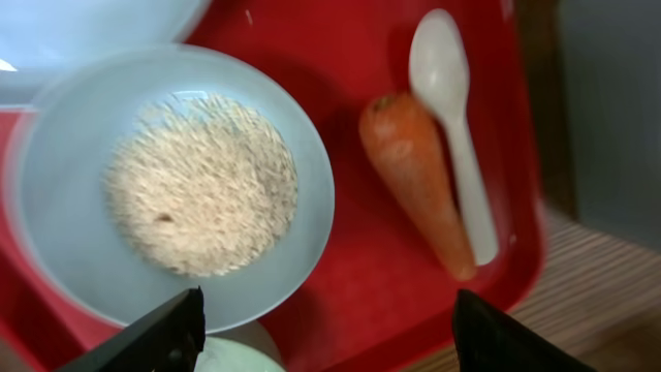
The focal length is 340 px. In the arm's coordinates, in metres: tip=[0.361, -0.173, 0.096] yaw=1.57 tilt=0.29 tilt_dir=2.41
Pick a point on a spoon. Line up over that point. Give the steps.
Spoon: at (437, 62)
Going straight down, the gripper lands at: (296, 207)
Gap right in the image ≈ 0.075 m
Gap up in the image ≈ 0.078 m
Image right, in the arm's axes = (cos(yaw), sin(yaw)) = (cos(1.57), sin(1.57)) = (0.001, 1.000)
Image up, in the arm's axes = (-sin(yaw), cos(yaw)) = (-1.000, 0.001)
Move = gap right × image right + gap up × image up = 0.075 × (0.001, 1.000) + 0.078 × (-1.000, 0.001) = (-0.078, 0.075) m
Target = tip + move = (0.361, -0.173) + (-0.078, 0.075) = (0.283, -0.098) m
Distance to move = √((-0.078)² + 0.075²) = 0.108 m
Lined up before the move (within 0.02 m)? 0.108 ≥ 0.02, so no
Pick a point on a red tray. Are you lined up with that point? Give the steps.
Red tray: at (364, 319)
Going straight down, the gripper lands at: (296, 207)
Gap right in the image ≈ 0.045 m
Gap up in the image ≈ -0.086 m
Image right, in the arm's axes = (cos(yaw), sin(yaw)) = (cos(1.57), sin(1.57)) = (0.001, 1.000)
Image up, in the arm's axes = (-sin(yaw), cos(yaw)) = (-1.000, 0.001)
Move = gap right × image right + gap up × image up = 0.045 × (0.001, 1.000) + (-0.086) × (-1.000, 0.001) = (0.086, 0.045) m
Target = tip + move = (0.361, -0.173) + (0.086, 0.045) = (0.447, -0.128) m
Distance to move = √(0.086² + 0.045²) = 0.097 m
Lined up (within 0.02 m)? 0.097 ≥ 0.02, so no
